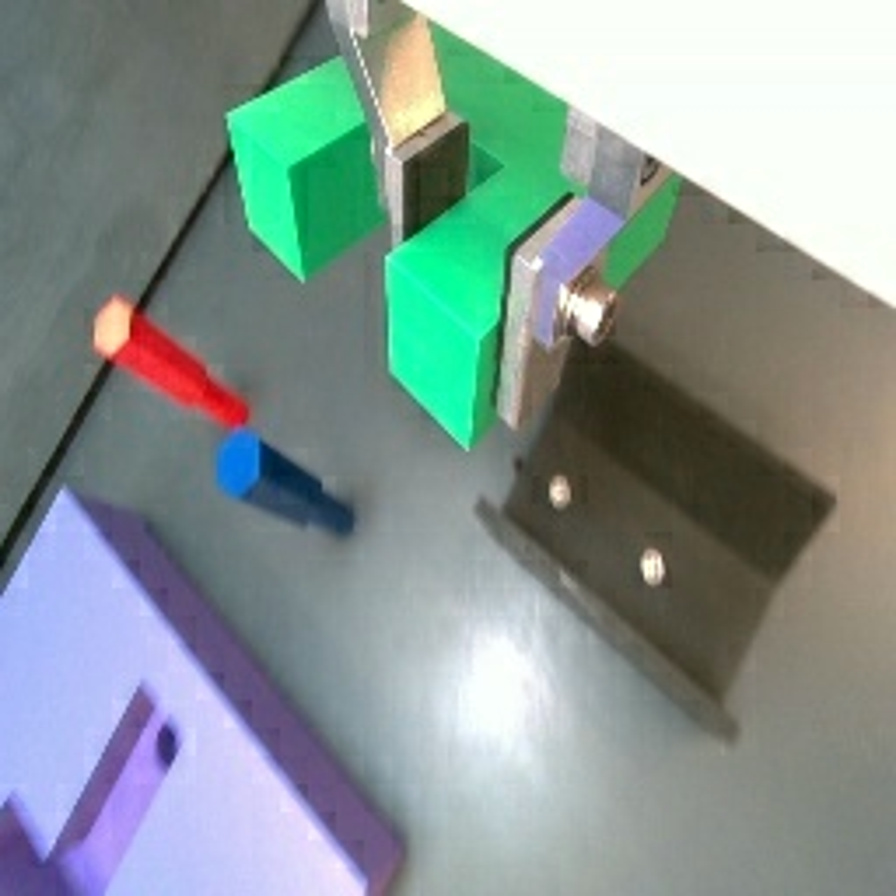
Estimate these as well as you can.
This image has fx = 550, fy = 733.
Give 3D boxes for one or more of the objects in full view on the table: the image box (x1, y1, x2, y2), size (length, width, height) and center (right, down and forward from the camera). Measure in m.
blue plastic peg: [217, 427, 354, 536]; [0.022, 0.021, 0.100]; [-0.071, 0.018, 0.265] m
red plastic peg: [94, 294, 248, 427]; [0.021, 0.021, 0.100]; [-0.143, -0.028, 0.296] m
black metal bracket: [476, 343, 833, 738]; [0.117, 0.086, 0.050]; [0.088, 0.025, 0.248] m

